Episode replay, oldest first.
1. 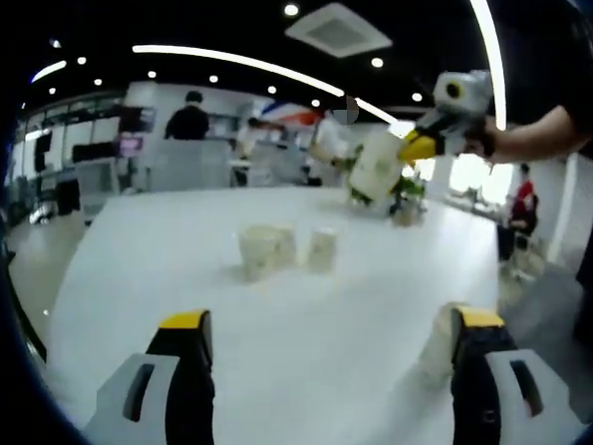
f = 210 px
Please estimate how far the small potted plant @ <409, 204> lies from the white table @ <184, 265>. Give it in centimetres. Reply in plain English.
That's roughly 81.1 cm.
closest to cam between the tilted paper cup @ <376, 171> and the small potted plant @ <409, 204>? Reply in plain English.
Going with the tilted paper cup.
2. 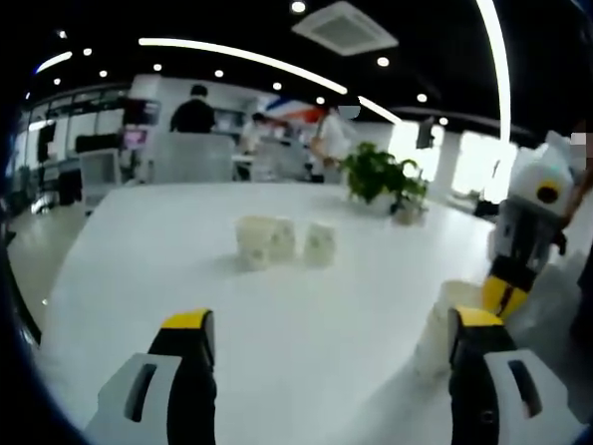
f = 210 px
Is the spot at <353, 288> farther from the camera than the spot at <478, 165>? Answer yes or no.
No.
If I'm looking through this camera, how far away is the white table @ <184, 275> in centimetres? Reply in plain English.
Depth: 31.4 cm.
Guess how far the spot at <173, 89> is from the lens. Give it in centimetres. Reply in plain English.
I'd estimate 337.8 cm.
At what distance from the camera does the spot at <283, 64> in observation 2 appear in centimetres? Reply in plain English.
I'd estimate 299.9 cm.
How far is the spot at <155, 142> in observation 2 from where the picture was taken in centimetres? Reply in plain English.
It's about 83.2 cm away.
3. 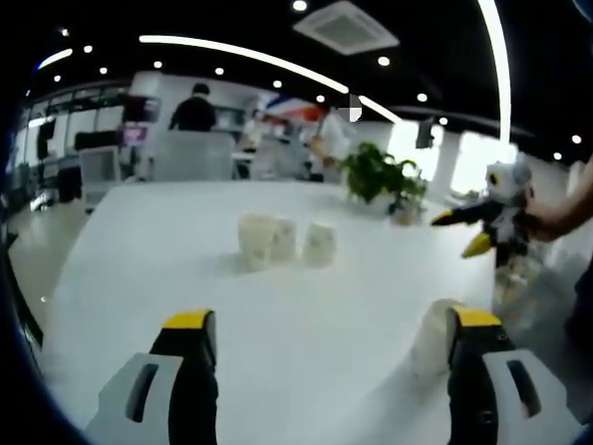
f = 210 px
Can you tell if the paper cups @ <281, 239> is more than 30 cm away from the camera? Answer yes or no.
Yes.
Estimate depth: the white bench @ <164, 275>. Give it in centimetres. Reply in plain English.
30.4 cm.
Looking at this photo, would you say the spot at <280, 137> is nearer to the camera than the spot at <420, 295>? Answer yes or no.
No.
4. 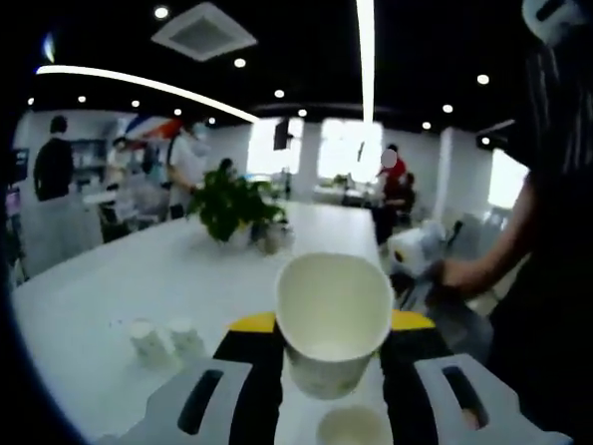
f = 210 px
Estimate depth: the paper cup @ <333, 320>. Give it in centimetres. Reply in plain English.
Estimated at 12.0 cm.
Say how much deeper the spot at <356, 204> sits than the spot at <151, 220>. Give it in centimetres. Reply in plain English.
160.5 cm farther.
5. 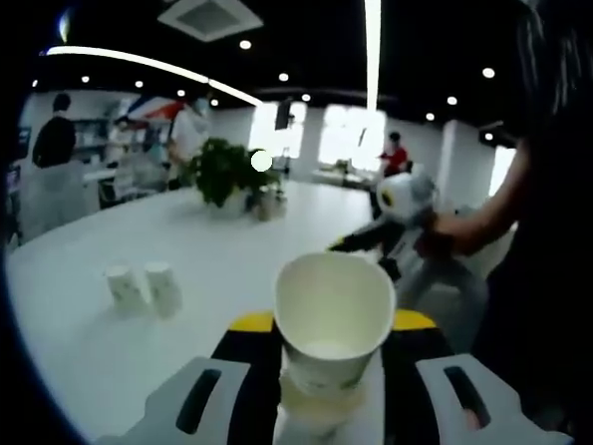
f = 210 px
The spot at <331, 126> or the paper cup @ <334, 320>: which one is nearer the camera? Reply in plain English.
The paper cup @ <334, 320> is closer to the camera.
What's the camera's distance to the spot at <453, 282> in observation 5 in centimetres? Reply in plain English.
Roughly 24.7 cm.
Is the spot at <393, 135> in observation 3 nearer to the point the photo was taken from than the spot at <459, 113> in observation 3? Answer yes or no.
No.
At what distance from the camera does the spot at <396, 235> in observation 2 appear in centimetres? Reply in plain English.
Looks like 65.2 cm.
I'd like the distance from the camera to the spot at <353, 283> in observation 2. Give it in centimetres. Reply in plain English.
Maybe 36.4 cm.
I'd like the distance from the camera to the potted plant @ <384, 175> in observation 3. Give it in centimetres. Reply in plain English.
76.1 cm from the camera.
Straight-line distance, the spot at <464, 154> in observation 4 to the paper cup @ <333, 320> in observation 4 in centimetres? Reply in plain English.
Looks like 526.5 cm.
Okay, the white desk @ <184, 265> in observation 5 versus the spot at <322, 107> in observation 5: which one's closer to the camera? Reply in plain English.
The white desk @ <184, 265> in observation 5 is the nearer one.
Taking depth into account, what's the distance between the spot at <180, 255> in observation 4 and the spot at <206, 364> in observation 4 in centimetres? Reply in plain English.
78.6 cm
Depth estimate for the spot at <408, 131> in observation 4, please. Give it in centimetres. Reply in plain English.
Depth: 436.0 cm.
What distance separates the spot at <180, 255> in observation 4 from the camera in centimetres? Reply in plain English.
Maybe 73.0 cm.
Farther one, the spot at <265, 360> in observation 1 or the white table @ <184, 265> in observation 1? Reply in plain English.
The white table @ <184, 265> in observation 1 is the farther one.
